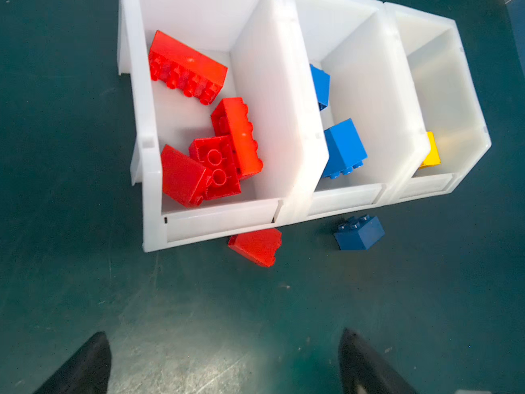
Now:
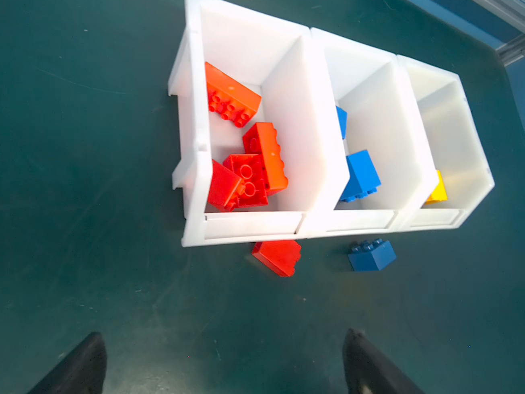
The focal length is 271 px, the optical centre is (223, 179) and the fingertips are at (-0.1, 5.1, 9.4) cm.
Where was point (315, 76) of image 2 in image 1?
[286, 39]
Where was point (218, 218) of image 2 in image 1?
[181, 218]
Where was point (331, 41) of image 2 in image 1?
out of view
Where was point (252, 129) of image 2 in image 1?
[219, 106]
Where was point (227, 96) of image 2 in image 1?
[186, 70]
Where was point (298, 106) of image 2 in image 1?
[270, 75]
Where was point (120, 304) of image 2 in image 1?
[82, 319]
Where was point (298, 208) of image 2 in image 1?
[275, 193]
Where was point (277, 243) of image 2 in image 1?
[253, 234]
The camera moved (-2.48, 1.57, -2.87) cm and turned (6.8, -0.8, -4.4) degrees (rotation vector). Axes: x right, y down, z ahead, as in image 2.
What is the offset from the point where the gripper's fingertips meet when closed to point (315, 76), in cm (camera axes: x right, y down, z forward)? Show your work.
Match in image 1: (286, 39)
Lens distortion: small
Corrected for the turn = (286, 39) rotated by (-6.8, 0.8, 4.4) degrees = (296, 82)
Parallax in x = 296 - 315 = -19 px
Pixels from centre = 296 - 223 = 73 px
Depth = (focal length * move right - pixels from centre * move ahead) / parallax = (271 * (-2.48) - 73 * (-2.87)) / (-19) = (-672.08 - (-209.51)) / (-19) = -462.57 / (-19) = 24.3 cm
Right of the camera: about 8.3 cm
Down from the camera: about -8.7 cm
Offset = (right, down, depth) - fingertips = (8.3, -8.7, 24.3) - (-0.1, 5.1, 9.4) = (8.4, -13.8, 14.9) cm
Would closing now pinch that exact spot? no
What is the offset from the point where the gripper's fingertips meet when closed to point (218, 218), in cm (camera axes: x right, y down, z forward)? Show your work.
Match in image 1: (181, 218)
Lens distortion: small
Corrected for the turn = (181, 218) rotated by (-6.8, 0.8, 4.4) degrees = (180, 248)
Parallax in x = 180 - 218 = -38 px
Pixels from centre = 180 - 223 = -43 px
Depth = (focal length * move right - pixels from centre * move ahead) / parallax = (271 * (-2.48) - (-43) * (-2.87)) / (-38) = (-672.08 - 123.41) / (-38) = -795.49 / (-38) = 20.9 cm
Right of the camera: about -0.4 cm
Down from the camera: about 2.8 cm
Offset = (right, down, depth) - fingertips = (-0.4, 2.8, 20.9) - (-0.1, 5.1, 9.4) = (-0.3, -2.3, 11.5) cm
Would closing now pinch that exact spot? no
